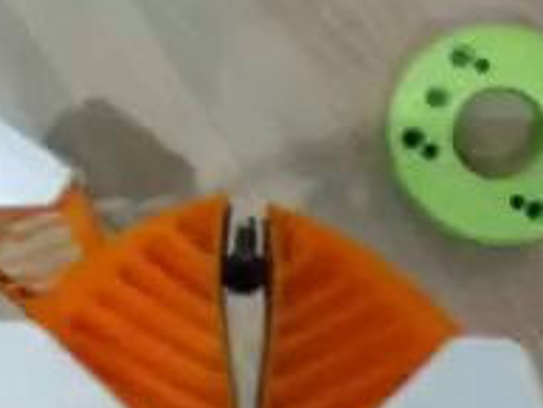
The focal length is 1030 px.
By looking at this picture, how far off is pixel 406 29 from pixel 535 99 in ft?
0.202

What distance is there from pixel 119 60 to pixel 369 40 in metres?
0.109

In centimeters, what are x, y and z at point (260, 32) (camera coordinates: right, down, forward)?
(-0.5, -7.4, 44.1)

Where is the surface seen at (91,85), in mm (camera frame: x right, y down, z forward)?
(-80, -52, 449)

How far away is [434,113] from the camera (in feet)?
1.375

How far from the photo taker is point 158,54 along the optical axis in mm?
446

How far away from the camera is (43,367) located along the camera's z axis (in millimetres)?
149

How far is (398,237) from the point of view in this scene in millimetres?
445

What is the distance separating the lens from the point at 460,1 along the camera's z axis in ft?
1.421

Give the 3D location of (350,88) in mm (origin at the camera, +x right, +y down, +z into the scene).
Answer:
(33, -49, 440)

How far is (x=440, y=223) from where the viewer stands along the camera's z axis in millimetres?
426

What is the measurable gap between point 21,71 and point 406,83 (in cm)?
16.9

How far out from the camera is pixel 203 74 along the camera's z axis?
1.460 ft

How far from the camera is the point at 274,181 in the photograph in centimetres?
44.7

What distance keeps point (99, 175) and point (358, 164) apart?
0.374 ft

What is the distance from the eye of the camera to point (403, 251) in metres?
0.446

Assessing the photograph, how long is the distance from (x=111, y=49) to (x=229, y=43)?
52 millimetres

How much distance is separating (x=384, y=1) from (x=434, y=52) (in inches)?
1.39

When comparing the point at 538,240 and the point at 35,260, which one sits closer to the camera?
the point at 35,260

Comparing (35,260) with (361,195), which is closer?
(35,260)
